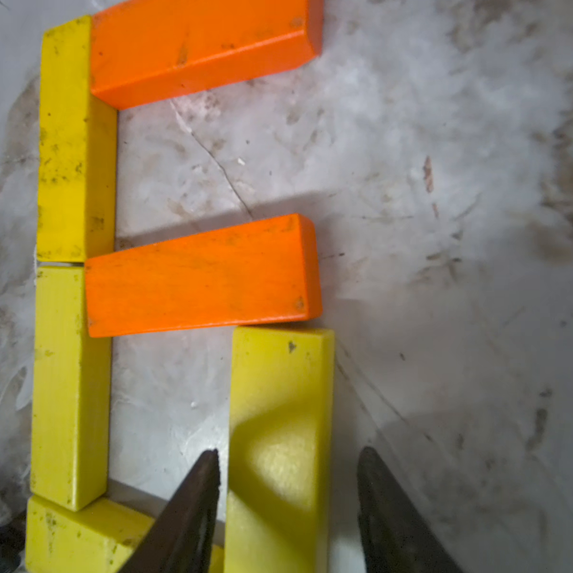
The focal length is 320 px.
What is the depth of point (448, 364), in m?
0.09
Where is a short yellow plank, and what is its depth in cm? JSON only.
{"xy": [70, 404], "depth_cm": 12.5}
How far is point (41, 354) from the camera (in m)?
0.13
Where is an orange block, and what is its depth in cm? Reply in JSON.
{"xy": [236, 275], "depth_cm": 9.7}
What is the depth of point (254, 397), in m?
0.09
